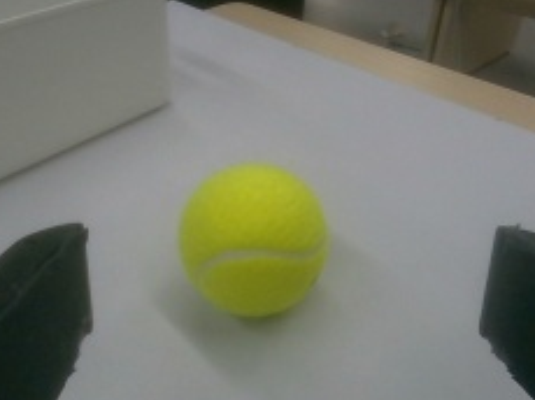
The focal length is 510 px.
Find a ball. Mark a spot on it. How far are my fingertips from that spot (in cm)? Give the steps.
Where the fingertips would meet: pixel (278, 245), depth ≈ 11.2 cm
Ball: pixel (254, 240), depth ≈ 19.9 cm
Ahead = object depth - fingertip depth = 19.9 - 11.2 = 8.7 cm
Right of the fingertips ≈ -0.3 cm
Down from the fingertips ≈ 0.3 cm
Distance = √(ahead² + right² + down²) = √(8.7² + (-0.3)² + 0.3²) = 8.7 cm
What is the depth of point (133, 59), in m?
0.348
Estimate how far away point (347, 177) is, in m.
0.320
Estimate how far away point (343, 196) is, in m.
0.305
